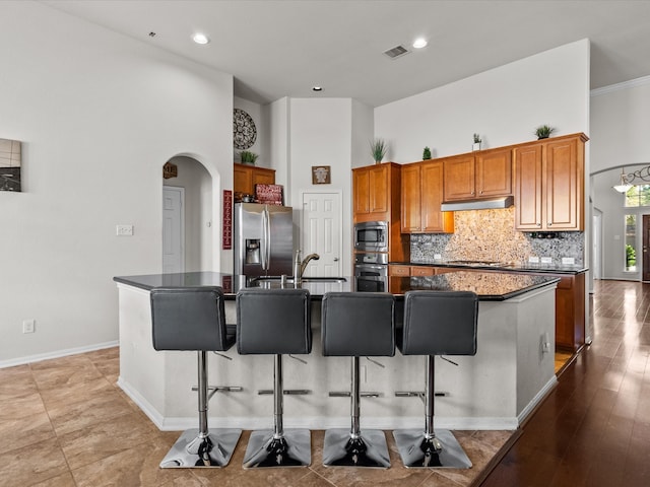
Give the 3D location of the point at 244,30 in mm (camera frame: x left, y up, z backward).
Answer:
(911, 2401, -4129)

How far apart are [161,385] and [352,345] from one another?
136 cm

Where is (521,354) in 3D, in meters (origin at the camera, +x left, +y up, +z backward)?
(-1.31, -0.74, -2.44)

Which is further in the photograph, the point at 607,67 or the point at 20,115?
the point at 607,67

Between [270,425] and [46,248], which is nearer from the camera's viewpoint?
[270,425]

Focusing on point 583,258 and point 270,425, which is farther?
point 583,258

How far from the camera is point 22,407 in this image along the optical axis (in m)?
2.64

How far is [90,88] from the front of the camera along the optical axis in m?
3.98

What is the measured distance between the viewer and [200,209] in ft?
19.2

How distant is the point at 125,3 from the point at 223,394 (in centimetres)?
381

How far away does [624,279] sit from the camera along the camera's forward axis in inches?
421

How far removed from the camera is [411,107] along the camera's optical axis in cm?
604

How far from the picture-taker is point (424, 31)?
414cm

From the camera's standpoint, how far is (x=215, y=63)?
488cm

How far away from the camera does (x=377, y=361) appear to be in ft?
7.74

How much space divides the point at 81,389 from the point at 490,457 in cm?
304

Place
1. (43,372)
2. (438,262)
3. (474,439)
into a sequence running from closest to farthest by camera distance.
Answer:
(474,439) → (43,372) → (438,262)

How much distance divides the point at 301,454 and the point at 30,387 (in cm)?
248

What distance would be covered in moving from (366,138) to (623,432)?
16.9 ft

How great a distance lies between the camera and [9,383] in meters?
3.10

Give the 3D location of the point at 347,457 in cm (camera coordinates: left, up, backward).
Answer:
(-13, -118, -201)

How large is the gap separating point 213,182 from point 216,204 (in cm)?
33

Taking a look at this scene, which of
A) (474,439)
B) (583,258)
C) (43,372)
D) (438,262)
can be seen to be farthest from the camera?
(438,262)
